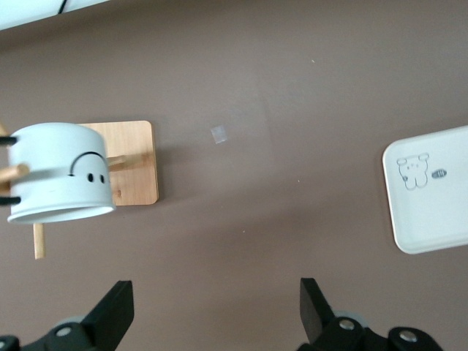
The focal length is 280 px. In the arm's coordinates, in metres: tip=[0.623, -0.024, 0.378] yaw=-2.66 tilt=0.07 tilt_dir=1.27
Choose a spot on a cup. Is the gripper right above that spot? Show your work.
Cup: at (62, 182)
Spot straight below the gripper: (241, 183)
Error right in the picture ≈ -0.157 m
Error up in the picture ≈ 0.047 m
Picture right, in the arm's axes = (cos(yaw), sin(yaw)) = (cos(-2.66), sin(-2.66)) = (-0.886, -0.463)
Picture up, in the arm's axes = (-sin(yaw), cos(yaw)) = (0.463, -0.886)
Move = error right · picture right + error up · picture up = -0.157 · (-0.886, -0.463) + 0.047 · (0.463, -0.886) = (0.161, 0.031) m
New position = tip + move = (0.623, -0.024) + (0.161, 0.031) = (0.784, 0.007) m
Length of the move = √(0.161² + 0.031²) = 0.164 m
Lined up (within 0.02 m)? 0.164 ≥ 0.02, so no
